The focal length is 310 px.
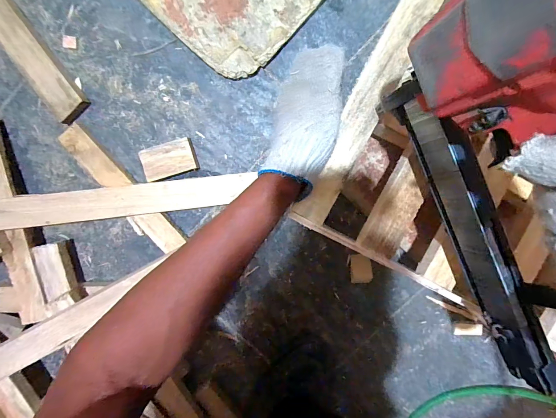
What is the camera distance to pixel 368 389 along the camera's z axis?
1.542ft

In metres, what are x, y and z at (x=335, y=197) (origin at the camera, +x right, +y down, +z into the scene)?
(0.061, -0.012, 0.329)

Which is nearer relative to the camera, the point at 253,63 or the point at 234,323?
the point at 253,63

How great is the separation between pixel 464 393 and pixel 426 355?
0.09m

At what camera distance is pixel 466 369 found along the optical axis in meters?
0.47

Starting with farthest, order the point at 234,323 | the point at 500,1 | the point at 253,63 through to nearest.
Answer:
the point at 234,323 → the point at 253,63 → the point at 500,1

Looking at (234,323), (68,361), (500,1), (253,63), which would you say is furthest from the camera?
(234,323)

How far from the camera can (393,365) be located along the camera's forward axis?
0.47 meters

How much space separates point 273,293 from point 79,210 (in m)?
0.28

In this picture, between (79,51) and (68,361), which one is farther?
(79,51)

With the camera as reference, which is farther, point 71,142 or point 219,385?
point 219,385

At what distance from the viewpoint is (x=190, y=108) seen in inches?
15.98

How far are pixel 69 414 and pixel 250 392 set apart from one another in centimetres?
30.2

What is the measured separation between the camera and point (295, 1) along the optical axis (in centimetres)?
37.3

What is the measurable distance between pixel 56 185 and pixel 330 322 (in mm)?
438

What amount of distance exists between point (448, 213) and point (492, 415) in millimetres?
400

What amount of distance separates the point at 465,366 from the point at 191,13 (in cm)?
61.9

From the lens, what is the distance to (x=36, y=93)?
1.295 feet

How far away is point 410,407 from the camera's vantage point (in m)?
0.48

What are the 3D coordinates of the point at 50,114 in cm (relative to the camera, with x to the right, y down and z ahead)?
(-30.8, -12.8, 40.4)

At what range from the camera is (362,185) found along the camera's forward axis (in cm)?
41.1

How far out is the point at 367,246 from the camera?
0.34 meters

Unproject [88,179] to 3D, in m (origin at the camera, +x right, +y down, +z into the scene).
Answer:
(-0.262, -0.041, 0.414)
